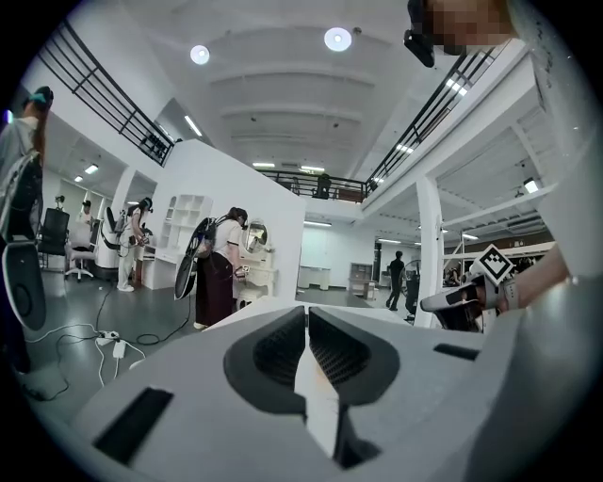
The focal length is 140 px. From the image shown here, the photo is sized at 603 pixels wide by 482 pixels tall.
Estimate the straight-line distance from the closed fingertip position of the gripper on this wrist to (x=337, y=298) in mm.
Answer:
3833

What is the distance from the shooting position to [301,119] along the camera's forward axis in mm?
4404

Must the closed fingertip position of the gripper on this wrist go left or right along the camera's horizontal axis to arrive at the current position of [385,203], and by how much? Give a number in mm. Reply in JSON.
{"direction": "right", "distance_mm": 1764}

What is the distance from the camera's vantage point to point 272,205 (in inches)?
98.22

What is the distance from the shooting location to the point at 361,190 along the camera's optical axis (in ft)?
13.809

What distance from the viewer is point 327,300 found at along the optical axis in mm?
3244

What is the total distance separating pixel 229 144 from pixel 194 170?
3.871 meters

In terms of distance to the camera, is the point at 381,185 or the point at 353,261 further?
the point at 353,261

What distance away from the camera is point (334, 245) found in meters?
4.914

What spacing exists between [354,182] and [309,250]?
2711 millimetres

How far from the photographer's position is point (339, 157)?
610.6 cm

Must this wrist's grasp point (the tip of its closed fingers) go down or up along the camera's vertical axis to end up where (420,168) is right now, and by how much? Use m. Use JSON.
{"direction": "up", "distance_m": 1.108}

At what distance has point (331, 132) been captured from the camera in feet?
15.858

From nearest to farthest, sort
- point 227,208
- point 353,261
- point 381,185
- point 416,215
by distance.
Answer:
point 227,208 < point 381,185 < point 416,215 < point 353,261

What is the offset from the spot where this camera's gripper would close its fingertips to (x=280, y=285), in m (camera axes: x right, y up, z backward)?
(-0.412, -0.749, -2.193)

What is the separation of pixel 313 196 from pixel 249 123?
13.785 feet

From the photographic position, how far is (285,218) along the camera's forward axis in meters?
2.476

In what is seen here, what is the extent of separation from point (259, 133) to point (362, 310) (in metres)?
6.969

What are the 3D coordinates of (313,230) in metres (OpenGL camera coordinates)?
(0.316, 0.282, -4.988)

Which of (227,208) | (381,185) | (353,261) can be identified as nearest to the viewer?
(227,208)

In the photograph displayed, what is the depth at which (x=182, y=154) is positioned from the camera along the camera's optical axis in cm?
258.6

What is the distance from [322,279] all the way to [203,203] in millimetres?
3880

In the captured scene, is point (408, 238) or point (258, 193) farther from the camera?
point (408, 238)

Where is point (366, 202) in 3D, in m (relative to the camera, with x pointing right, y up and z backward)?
(1.694, 0.972, -3.670)

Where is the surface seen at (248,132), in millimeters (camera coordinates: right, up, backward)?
(-2416, 4577, -5069)

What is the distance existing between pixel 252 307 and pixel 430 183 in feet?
8.369
